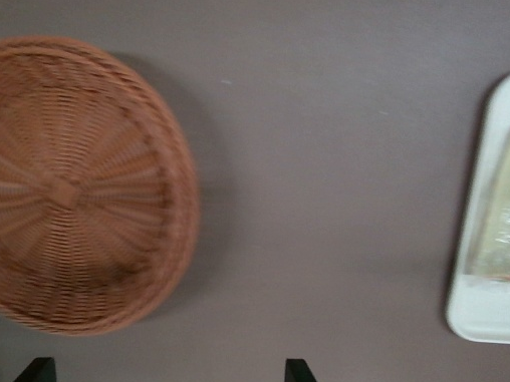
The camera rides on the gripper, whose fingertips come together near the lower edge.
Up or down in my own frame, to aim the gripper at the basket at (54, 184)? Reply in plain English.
Go up.
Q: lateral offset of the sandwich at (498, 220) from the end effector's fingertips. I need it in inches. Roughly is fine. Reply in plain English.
Close to 12 in right.
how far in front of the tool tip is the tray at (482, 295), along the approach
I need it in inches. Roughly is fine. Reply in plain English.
9 in forward.
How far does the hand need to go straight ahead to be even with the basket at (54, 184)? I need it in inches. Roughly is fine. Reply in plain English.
Around 11 in forward.
